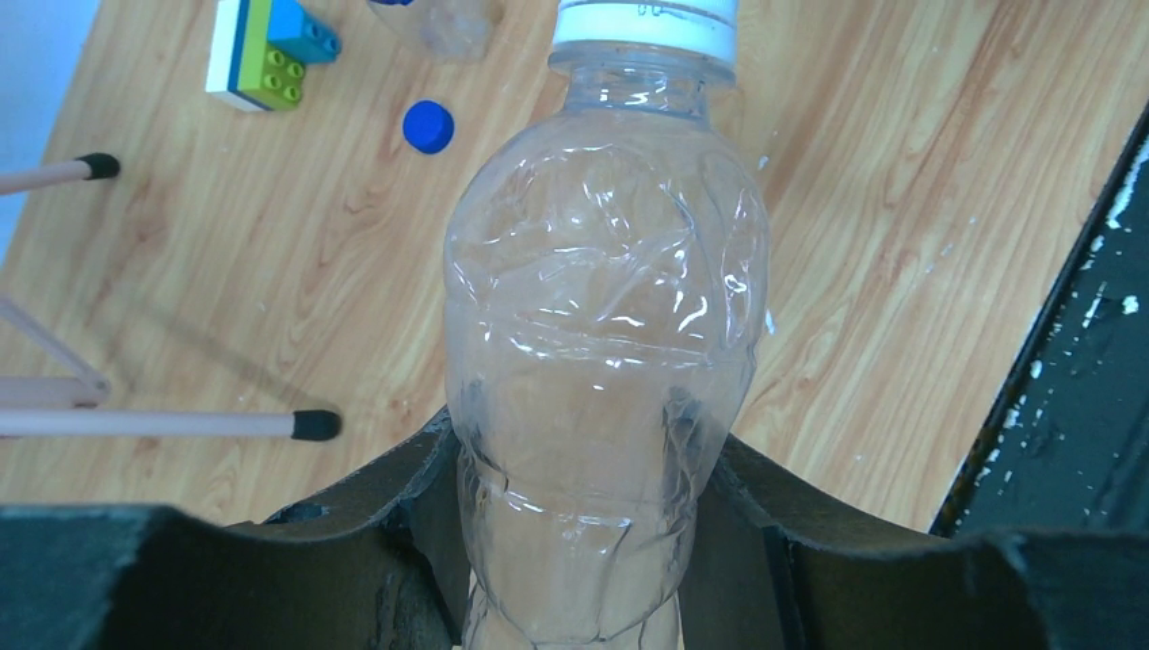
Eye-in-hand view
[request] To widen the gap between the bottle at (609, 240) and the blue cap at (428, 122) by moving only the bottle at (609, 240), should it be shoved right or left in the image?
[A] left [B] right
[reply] B
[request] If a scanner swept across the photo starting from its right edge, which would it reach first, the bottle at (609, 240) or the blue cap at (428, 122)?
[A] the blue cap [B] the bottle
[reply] B
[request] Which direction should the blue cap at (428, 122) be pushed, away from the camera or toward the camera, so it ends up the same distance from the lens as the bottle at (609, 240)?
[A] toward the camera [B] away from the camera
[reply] A
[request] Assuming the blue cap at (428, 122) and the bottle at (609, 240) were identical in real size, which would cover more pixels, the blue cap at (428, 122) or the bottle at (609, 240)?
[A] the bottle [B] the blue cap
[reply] A
